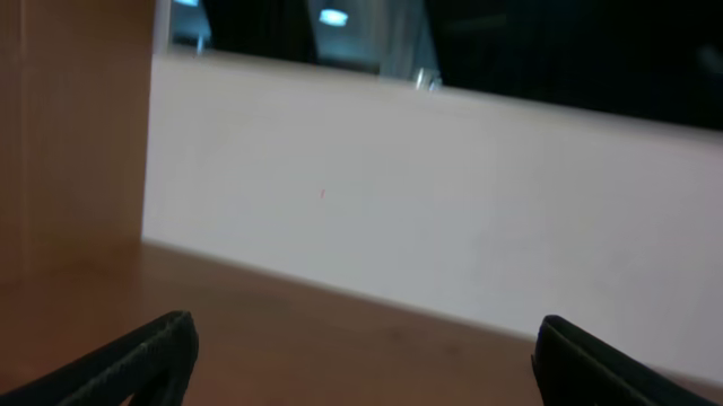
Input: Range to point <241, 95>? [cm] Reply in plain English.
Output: Point <241, 95> sits 64.8 cm from the camera.
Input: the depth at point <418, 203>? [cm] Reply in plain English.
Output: From the viewpoint of this photo, point <418, 203> is 61.5 cm away.
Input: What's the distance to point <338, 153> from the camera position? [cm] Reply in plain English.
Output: From the viewpoint of this photo, point <338, 153> is 63.0 cm away.
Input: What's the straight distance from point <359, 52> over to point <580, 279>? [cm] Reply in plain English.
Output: The distance separating point <359, 52> and point <580, 279> is roughly 52.0 cm.
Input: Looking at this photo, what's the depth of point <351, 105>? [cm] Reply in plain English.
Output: The camera sees point <351, 105> at a depth of 61.4 cm.
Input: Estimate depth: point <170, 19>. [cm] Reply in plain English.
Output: Point <170, 19> sits 66.0 cm from the camera.
